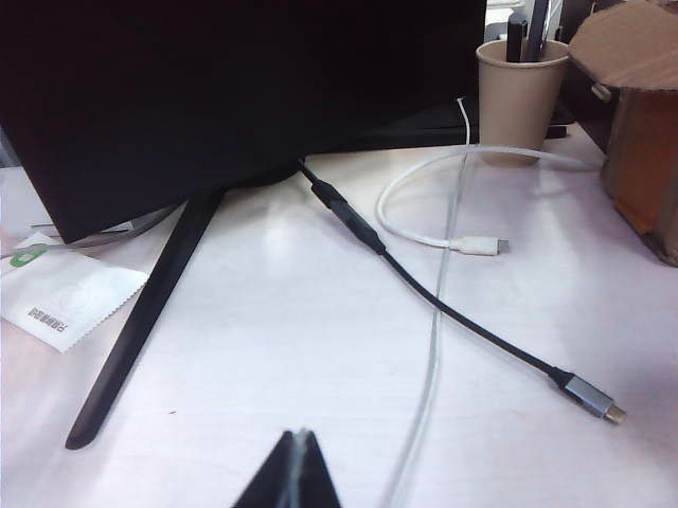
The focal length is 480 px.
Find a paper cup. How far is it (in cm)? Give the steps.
Location: (516, 96)
Endpoints: (479, 95), (557, 95)
Apparent size = 557 - 479 = 78 px
True size ≈ 6.2 cm
Depth = focal length × true size / apparent size = 480 × 6.2 / 78 = 38.2 cm
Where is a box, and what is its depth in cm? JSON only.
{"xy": [642, 127], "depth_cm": 30.8}
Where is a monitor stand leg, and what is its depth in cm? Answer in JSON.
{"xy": [148, 307], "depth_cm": 30.6}
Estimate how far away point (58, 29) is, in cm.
24.3
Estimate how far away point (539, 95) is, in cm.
38.6
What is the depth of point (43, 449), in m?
0.239
